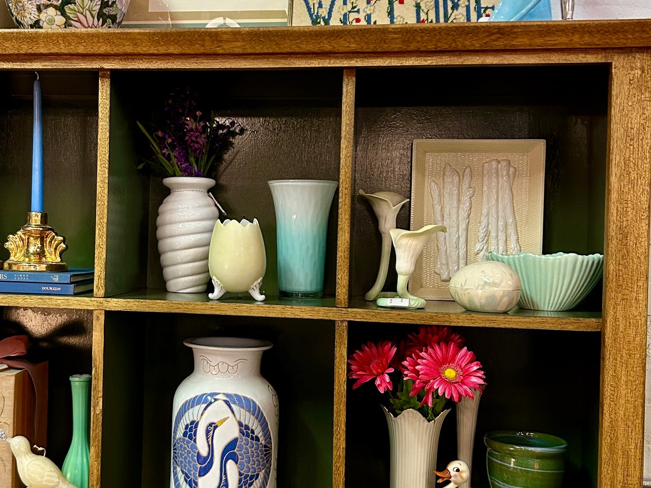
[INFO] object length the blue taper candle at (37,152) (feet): 0.7
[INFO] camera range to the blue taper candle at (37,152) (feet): 5.9
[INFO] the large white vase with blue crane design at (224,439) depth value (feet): 5.6
